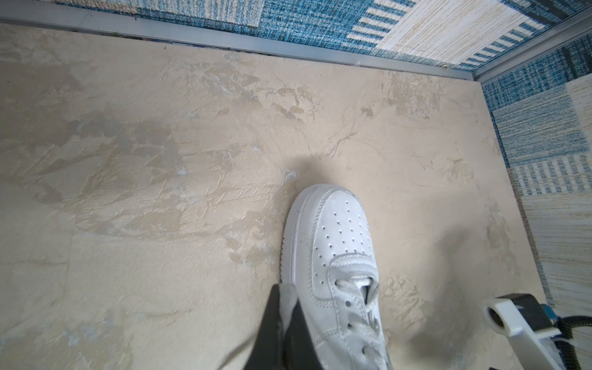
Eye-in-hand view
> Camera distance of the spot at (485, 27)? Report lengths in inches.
Close to 14.4in.
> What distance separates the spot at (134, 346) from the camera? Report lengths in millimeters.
Looks like 159mm.
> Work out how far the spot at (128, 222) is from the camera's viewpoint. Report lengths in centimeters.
It's 17.2cm away.
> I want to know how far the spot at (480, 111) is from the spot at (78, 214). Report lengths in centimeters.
67.3cm
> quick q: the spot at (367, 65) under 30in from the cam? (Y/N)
Y
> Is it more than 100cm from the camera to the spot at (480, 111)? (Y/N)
N
